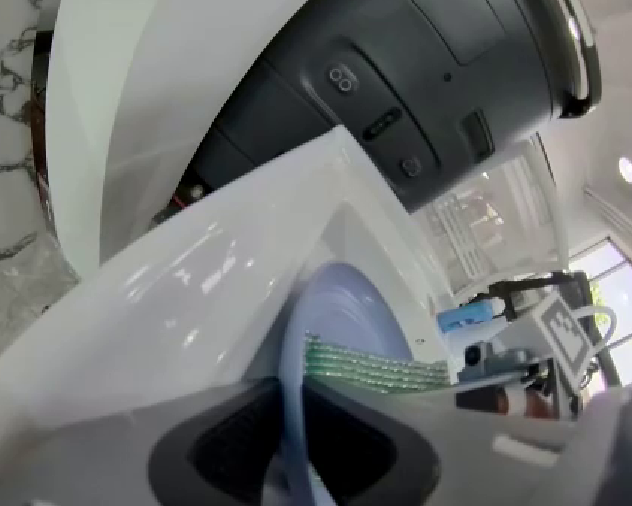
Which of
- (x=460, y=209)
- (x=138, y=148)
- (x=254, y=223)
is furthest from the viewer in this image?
(x=460, y=209)

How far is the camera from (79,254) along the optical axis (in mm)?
371

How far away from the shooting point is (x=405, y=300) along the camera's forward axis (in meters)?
0.329

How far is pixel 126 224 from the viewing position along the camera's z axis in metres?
0.396

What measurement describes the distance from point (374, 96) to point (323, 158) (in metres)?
0.272

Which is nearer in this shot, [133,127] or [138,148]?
[133,127]

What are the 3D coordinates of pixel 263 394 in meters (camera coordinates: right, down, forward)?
(-0.020, 0.059, 0.081)

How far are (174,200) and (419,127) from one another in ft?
1.990

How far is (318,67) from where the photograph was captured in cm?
35.1

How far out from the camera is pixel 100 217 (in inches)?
11.28

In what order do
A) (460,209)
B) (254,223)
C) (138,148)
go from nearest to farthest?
1. (254,223)
2. (138,148)
3. (460,209)

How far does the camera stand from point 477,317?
13.23 inches

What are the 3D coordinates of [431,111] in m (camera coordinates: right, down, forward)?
(0.227, -0.273, 0.386)

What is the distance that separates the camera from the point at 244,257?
0.320 ft

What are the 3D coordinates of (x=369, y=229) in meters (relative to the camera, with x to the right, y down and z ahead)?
(0.068, -0.030, 0.286)

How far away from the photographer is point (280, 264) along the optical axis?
0.119 m

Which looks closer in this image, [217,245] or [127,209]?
[217,245]

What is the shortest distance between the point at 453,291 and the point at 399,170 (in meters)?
0.605

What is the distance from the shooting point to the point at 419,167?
0.478 metres

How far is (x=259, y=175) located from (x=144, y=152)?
0.307 m

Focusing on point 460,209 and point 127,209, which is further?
point 460,209

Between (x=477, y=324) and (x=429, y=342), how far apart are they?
10.7 centimetres

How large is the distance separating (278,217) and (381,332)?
0.601ft
